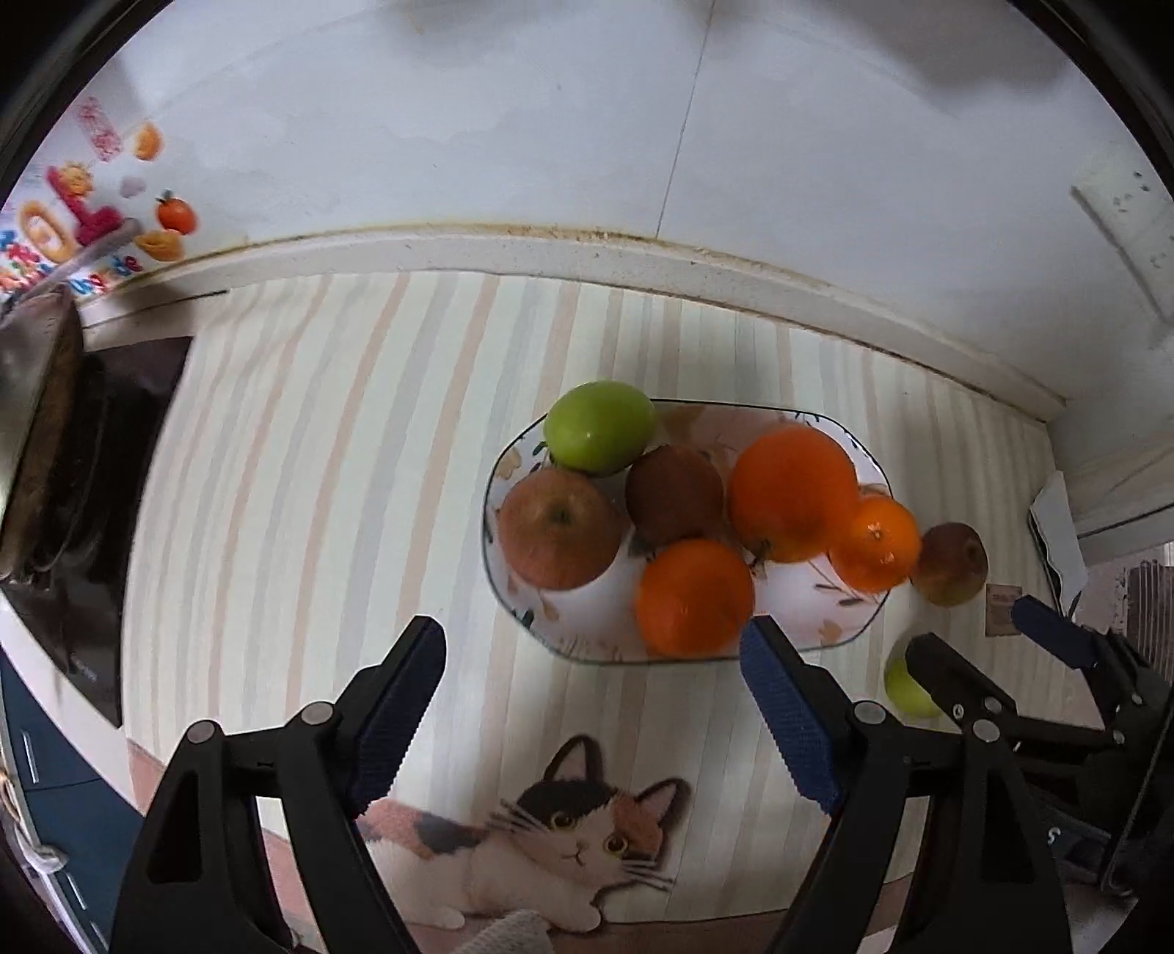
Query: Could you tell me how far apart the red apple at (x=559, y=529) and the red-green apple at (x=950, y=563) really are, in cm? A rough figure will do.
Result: 27 centimetres
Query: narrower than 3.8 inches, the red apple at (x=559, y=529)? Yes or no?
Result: yes
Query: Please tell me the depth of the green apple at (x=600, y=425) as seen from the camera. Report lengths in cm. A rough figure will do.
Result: 23 centimetres
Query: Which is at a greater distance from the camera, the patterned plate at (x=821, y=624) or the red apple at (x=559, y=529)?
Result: the patterned plate
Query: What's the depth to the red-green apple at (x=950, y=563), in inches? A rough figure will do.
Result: 10 inches
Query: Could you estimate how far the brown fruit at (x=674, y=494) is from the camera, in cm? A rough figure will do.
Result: 23 centimetres
